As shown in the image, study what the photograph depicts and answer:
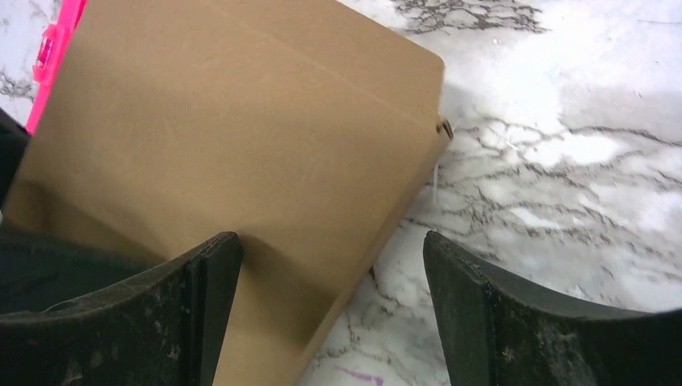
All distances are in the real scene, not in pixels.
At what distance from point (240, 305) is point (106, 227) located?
75 millimetres

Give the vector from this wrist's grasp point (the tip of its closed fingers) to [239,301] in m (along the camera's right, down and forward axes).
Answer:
(-0.041, 0.029, 0.006)

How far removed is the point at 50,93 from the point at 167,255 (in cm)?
9.3

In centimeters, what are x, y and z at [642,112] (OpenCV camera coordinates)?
(11.8, -3.3, 13.6)

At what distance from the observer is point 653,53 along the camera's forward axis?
135 millimetres

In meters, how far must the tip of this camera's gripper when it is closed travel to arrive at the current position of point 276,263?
0.026

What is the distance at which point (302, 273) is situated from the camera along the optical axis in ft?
0.489

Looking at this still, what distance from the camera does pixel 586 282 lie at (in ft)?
0.460

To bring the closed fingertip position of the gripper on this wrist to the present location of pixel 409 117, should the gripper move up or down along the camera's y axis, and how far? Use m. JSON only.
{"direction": "up", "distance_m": 0.049}

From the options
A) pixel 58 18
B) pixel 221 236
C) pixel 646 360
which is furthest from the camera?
pixel 58 18

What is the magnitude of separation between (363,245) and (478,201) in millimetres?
58

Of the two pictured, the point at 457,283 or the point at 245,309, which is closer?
the point at 457,283

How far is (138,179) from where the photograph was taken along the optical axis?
15.8 cm

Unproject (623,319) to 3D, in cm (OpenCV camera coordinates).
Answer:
(3.4, 1.5, 4.2)

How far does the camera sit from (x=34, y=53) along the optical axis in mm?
317

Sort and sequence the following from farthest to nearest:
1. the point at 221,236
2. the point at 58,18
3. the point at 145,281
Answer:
1. the point at 58,18
2. the point at 221,236
3. the point at 145,281

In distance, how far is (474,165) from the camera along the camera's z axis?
0.160 metres

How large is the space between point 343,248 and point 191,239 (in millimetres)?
69

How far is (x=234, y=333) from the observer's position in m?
0.158

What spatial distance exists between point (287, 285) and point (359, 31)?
109 mm

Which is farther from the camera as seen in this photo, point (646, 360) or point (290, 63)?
point (290, 63)

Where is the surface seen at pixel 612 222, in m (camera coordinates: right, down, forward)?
(0.108, 0.011, 0.138)

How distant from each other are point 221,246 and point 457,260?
0.081 metres

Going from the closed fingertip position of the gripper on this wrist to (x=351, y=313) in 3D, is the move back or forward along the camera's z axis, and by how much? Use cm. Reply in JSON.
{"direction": "forward", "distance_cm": 3.1}

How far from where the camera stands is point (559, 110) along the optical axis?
0.483 ft

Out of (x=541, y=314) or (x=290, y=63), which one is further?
(x=290, y=63)

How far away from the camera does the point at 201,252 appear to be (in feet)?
0.379
